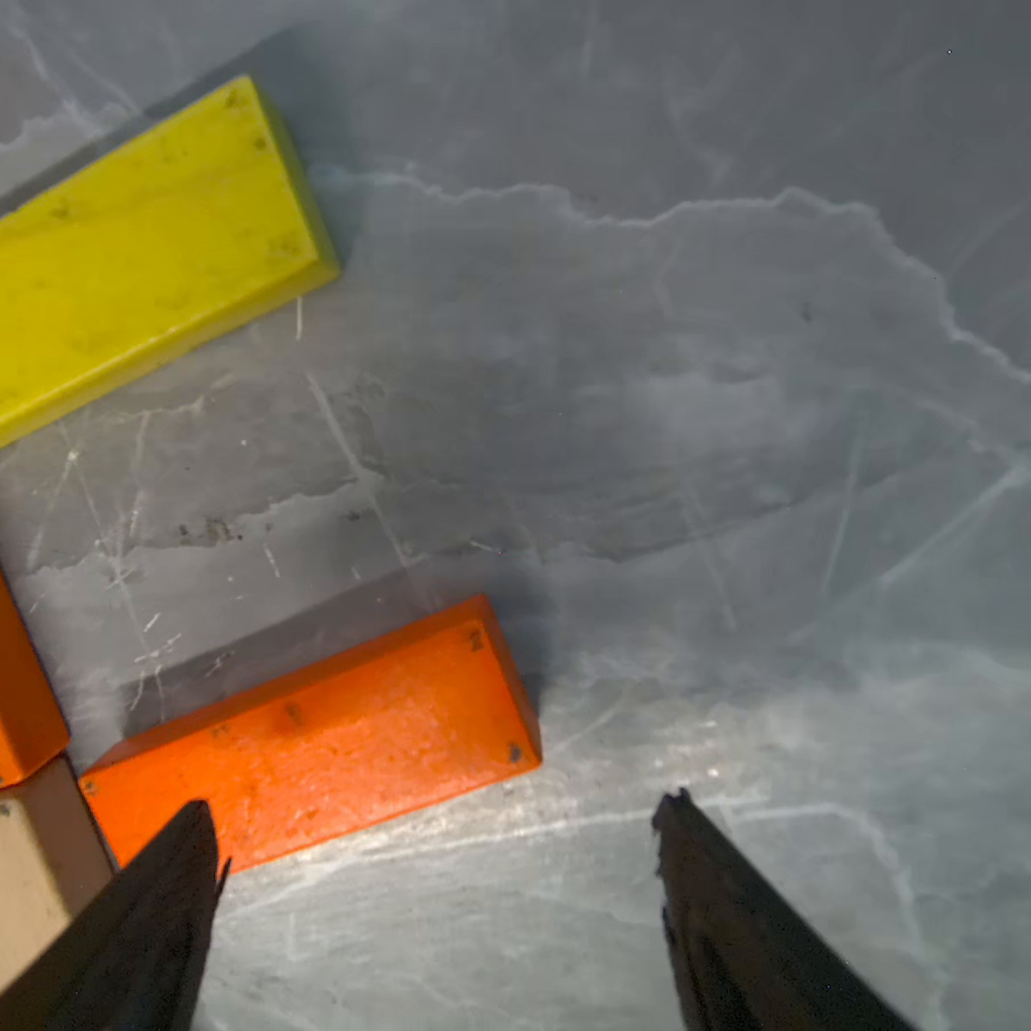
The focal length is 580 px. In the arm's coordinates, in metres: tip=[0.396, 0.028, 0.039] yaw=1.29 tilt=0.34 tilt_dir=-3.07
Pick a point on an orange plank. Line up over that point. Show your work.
Orange plank: pixel (328, 723)
Spot straight below the gripper: (452, 784)
Error right in the image: about -0.023 m
Error up in the image: about 0.009 m
Image right, in the arm's axes = (cos(yaw), sin(yaw)) = (cos(1.29), sin(1.29)) = (0.277, 0.961)
Image up, in the arm's axes = (-sin(yaw), cos(yaw)) = (-0.961, 0.277)
Move = error right * image right + error up * image up = -0.023 * (0.277, 0.961) + 0.009 * (-0.961, 0.277) = (-0.015, -0.020) m
Target = tip + move = (0.396, 0.028) + (-0.015, -0.020) = (0.381, 0.008) m
Length of the move = sqrt((-0.015)^2 + (-0.020)^2) = 0.025 m
Lined up before the move (within 0.02 m)? 0.025 >= 0.02, so no
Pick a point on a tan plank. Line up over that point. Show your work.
Tan plank: pixel (8, 866)
Spot straight below the gripper: (452, 784)
Error right in the image: about -0.094 m
Error up in the image: about -0.026 m
Image right, in the arm's axes = (cos(yaw), sin(yaw)) = (cos(1.29), sin(1.29)) = (0.277, 0.961)
Image up, in the arm's axes = (-sin(yaw), cos(yaw)) = (-0.961, 0.277)
Move = error right * image right + error up * image up = -0.094 * (0.277, 0.961) + (-0.026) * (-0.961, 0.277) = (-0.001, -0.098) m
Target = tip + move = (0.396, 0.028) + (-0.001, -0.098) = (0.395, -0.070) m
Length of the move = sqrt((-0.001)^2 + (-0.098)^2) = 0.098 m
Lined up before the move (within 0.02 m)? 0.098 >= 0.02, so no
